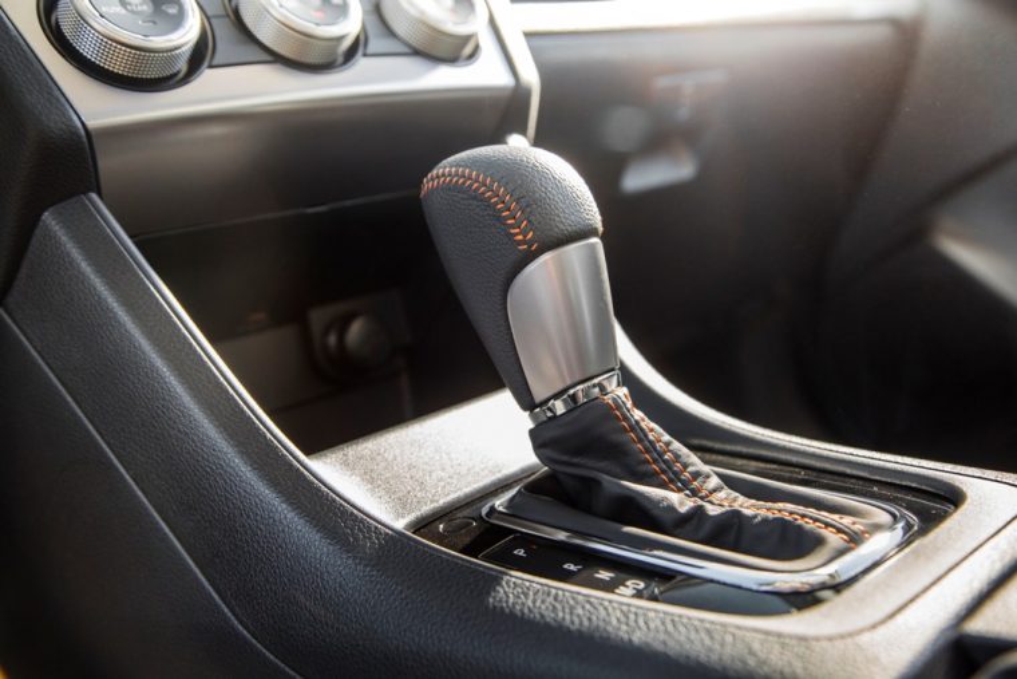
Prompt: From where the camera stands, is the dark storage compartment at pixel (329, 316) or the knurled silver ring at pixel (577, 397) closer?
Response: The knurled silver ring, it seems.

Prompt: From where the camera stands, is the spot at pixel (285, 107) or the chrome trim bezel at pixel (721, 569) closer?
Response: The chrome trim bezel at pixel (721, 569), it seems.

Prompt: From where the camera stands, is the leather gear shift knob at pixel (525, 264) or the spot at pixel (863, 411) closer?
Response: The leather gear shift knob at pixel (525, 264), it seems.

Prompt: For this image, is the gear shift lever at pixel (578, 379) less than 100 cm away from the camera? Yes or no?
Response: Yes

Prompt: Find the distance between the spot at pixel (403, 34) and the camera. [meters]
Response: It's roughly 0.685 m from the lens.

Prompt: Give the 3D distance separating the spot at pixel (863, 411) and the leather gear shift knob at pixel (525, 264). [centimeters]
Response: Around 55.8 cm.

